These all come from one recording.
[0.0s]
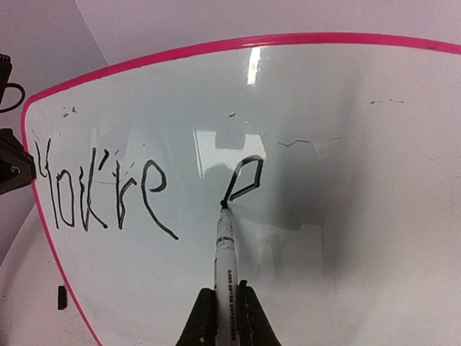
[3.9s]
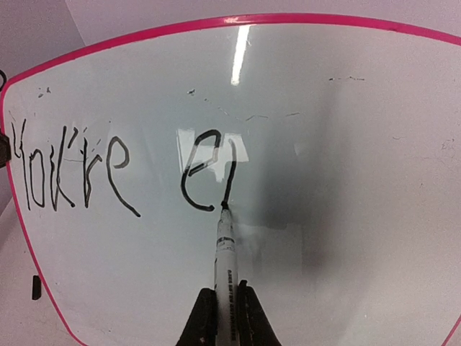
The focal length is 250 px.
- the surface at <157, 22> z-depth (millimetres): 476
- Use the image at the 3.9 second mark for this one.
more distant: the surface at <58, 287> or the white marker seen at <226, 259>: surface at <58, 287>
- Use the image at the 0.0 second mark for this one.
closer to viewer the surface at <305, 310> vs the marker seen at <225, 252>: marker seen at <225, 252>
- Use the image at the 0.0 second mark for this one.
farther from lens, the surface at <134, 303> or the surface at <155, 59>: surface at <134, 303>
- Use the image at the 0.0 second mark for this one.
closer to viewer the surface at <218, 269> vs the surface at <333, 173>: surface at <218, 269>
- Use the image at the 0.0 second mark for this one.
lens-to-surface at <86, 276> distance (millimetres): 190
